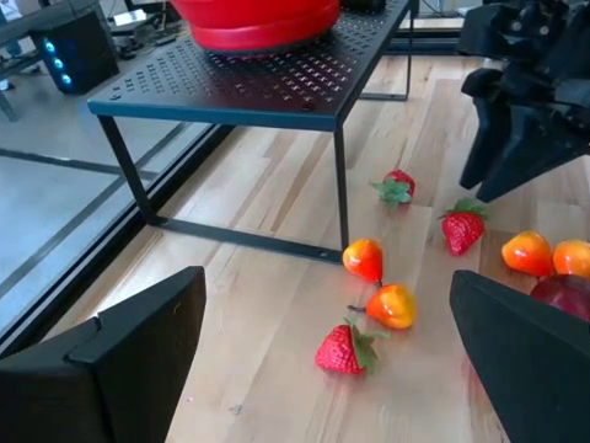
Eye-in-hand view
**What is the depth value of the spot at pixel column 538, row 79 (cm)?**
28.5 centimeters

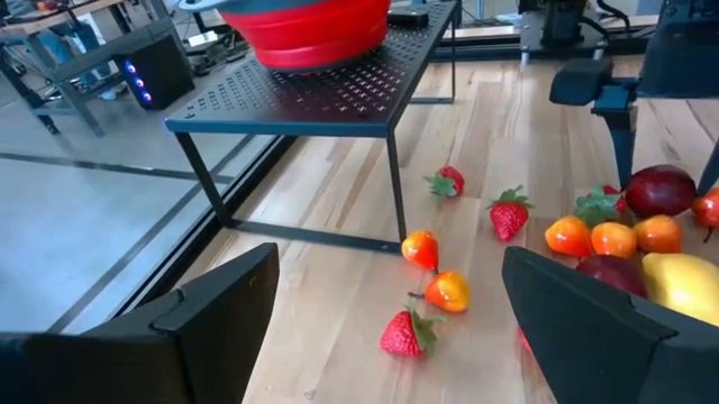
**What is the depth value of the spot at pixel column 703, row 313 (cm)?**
22.9 centimeters

